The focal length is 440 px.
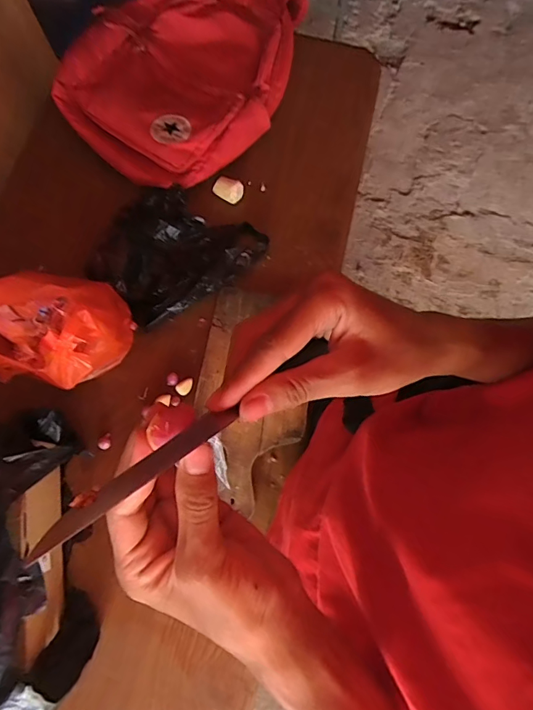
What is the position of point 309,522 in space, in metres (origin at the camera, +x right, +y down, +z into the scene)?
(0.040, 0.156, 0.416)

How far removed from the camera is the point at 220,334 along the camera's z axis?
698mm

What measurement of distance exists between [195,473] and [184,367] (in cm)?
49.3

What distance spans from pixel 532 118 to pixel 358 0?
90.5 centimetres

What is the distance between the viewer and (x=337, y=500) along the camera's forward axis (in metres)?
0.360

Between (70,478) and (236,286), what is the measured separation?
1.242 ft

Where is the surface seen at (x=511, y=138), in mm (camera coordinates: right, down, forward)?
(964, -854, 1730)

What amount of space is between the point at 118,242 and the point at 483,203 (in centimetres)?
145.7

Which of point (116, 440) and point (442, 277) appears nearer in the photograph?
point (116, 440)

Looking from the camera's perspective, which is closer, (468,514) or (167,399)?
(468,514)

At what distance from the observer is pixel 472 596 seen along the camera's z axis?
20.7 centimetres

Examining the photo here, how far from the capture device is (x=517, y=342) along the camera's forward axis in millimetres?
282

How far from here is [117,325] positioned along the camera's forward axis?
0.633 metres

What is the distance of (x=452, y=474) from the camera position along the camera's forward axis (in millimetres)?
281

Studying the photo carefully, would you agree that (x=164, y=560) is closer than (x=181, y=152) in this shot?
Yes

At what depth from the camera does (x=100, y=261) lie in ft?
2.266

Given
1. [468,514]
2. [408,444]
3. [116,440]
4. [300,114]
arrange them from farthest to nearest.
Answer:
[300,114] > [116,440] > [408,444] > [468,514]

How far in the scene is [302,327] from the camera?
225 millimetres

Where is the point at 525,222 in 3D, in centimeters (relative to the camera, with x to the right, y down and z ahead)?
(96.4, -49.4, 163.4)

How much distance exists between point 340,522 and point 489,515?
0.136 m

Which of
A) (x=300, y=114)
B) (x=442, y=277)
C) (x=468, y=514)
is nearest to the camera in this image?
(x=468, y=514)

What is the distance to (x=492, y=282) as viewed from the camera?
1.552m

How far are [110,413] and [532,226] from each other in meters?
1.653
